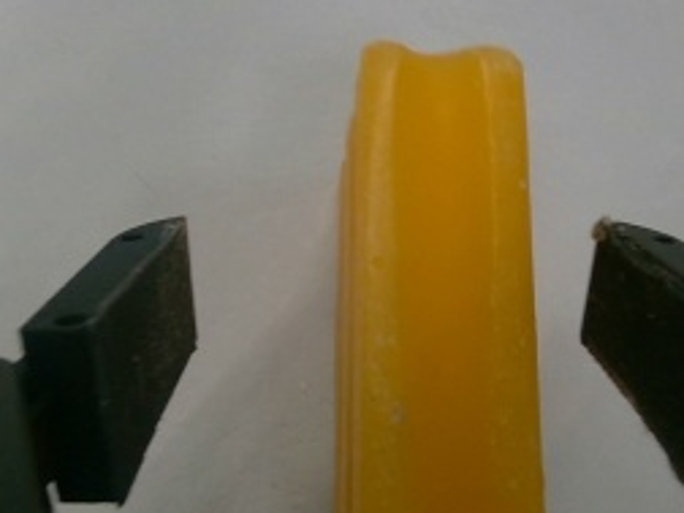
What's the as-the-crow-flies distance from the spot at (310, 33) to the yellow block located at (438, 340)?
~12.0cm
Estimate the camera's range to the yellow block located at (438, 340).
~9.0cm
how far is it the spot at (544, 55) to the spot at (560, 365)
~9.3cm
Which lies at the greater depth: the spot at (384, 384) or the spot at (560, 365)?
The spot at (560, 365)
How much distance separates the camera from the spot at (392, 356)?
~9.0cm
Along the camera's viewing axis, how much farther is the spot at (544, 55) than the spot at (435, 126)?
~8.0cm
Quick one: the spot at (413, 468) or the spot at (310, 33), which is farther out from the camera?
The spot at (310, 33)
